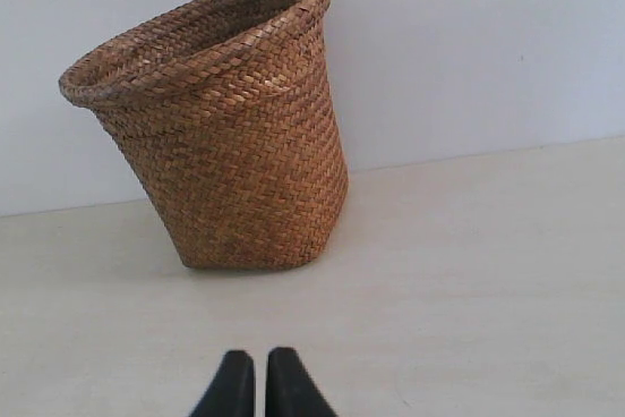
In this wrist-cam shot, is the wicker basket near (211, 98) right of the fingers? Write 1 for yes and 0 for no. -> 0
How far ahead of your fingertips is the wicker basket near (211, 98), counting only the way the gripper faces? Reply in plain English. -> Only counting the approach direction, the wicker basket near (211, 98) is forward of the fingertip plane by 35 centimetres.
